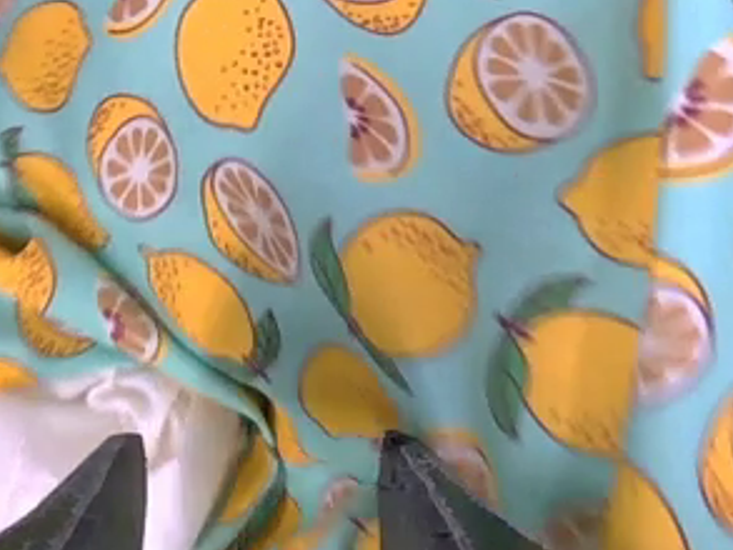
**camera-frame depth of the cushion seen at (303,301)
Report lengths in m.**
0.155 m.

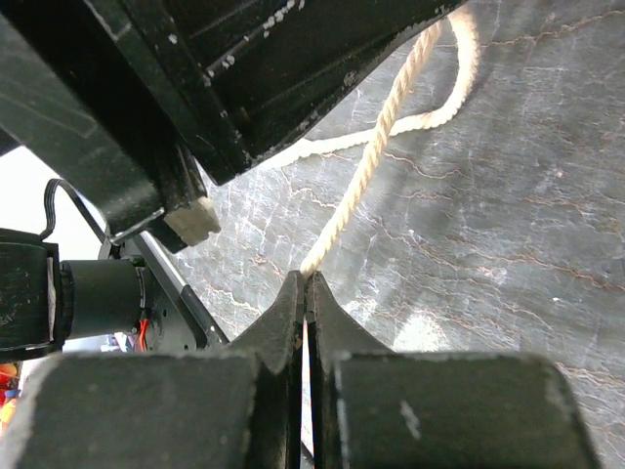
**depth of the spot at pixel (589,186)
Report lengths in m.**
0.128 m.

